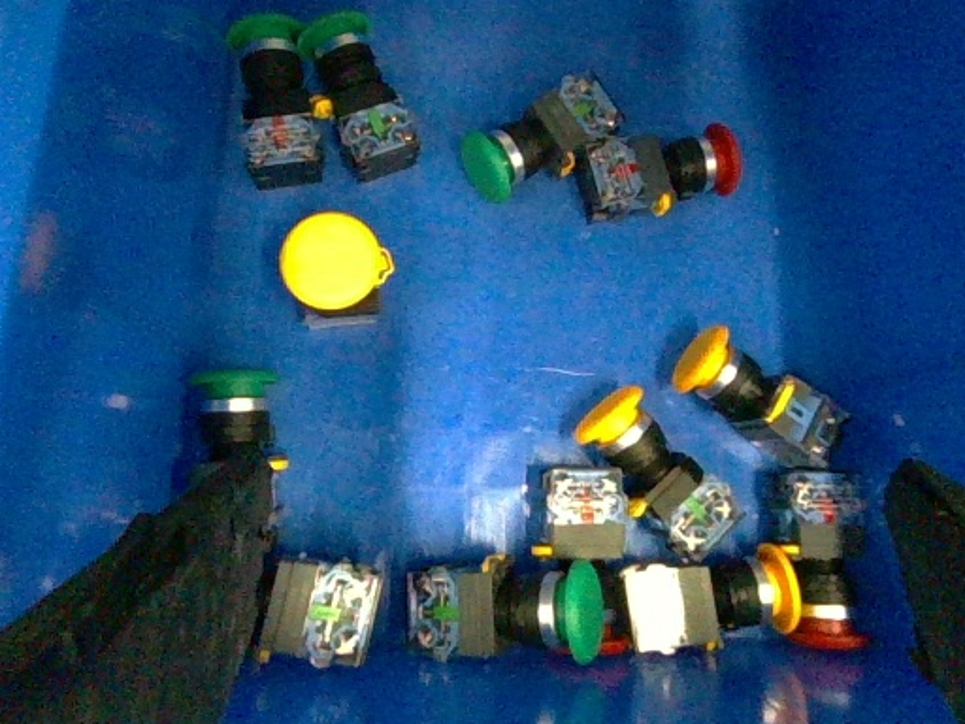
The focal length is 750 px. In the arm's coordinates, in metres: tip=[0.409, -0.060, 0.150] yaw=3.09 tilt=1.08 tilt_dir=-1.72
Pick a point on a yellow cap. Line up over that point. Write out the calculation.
Yellow cap: pixel (330, 257)
Going straight down, the gripper lands at: (412, 662)
Error right in the image ≈ -0.048 m
Error up in the image ≈ 0.134 m
Image right, in the arm's axes = (cos(yaw), sin(yaw)) = (cos(3.09), sin(3.09)) = (-0.999, 0.052)
Image up, in the arm's axes = (-sin(yaw), cos(yaw)) = (-0.052, -0.999)
Move = error right × image right + error up × image up = -0.048 × (-0.999, 0.052) + 0.134 × (-0.052, -0.999) = (0.041, -0.136) m
New position = tip + move = (0.409, -0.060) + (0.041, -0.136) = (0.450, -0.196) m
Distance to move = √(0.041² + (-0.136)²) = 0.142 m
Lined up before moving (within 0.02 m)? 0.142 ≥ 0.02, so no
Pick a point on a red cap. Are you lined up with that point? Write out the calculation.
Red cap: pixel (720, 157)
Going straight down, the gripper lands at: (412, 662)
Error right in the image ≈ 0.132 m
Error up in the image ≈ 0.230 m
Image right, in the arm's axes = (cos(yaw), sin(yaw)) = (cos(3.09), sin(3.09)) = (-0.999, 0.052)
Image up, in the arm's axes = (-sin(yaw), cos(yaw)) = (-0.052, -0.999)
Move = error right × image right + error up × image up = 0.132 × (-0.999, 0.052) + 0.230 × (-0.052, -0.999) = (-0.144, -0.223) m
New position = tip + move = (0.409, -0.060) + (-0.144, -0.223) = (0.265, -0.283) m
Distance to move = √((-0.144)² + (-0.223)²) = 0.265 m
Lined up (within 0.02 m)? 0.265 ≥ 0.02, so no
